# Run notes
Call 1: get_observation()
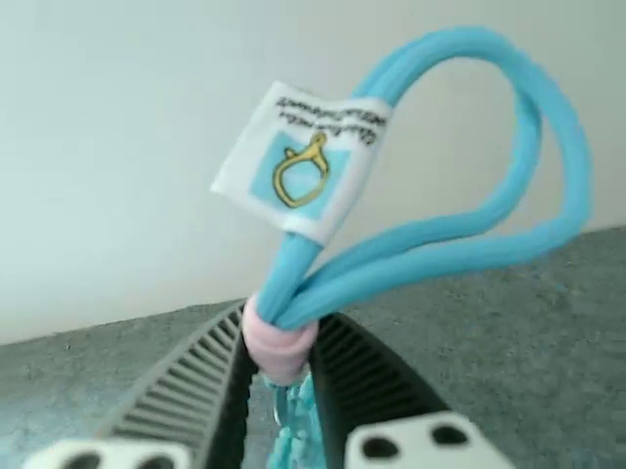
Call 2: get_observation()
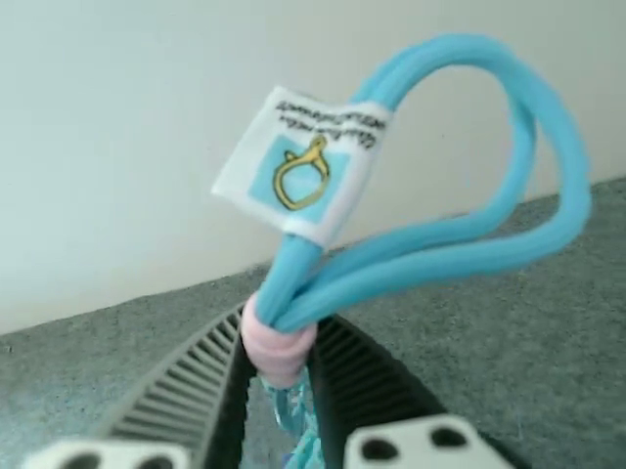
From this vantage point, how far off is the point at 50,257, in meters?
0.494 m
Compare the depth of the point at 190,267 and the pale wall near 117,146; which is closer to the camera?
the pale wall near 117,146
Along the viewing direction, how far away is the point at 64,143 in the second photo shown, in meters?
0.414 m
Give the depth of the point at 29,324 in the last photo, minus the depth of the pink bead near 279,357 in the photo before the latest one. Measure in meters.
0.437 m
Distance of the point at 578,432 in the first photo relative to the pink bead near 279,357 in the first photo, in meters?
0.396 m
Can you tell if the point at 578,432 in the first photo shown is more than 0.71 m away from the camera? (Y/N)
N
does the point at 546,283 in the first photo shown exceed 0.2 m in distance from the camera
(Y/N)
Y
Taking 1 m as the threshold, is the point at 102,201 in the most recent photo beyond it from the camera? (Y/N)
N
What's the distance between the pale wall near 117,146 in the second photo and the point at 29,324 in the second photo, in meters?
0.274 m
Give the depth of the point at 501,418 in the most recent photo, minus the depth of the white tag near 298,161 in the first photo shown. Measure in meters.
0.300 m
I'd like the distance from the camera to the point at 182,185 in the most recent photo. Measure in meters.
0.471 m
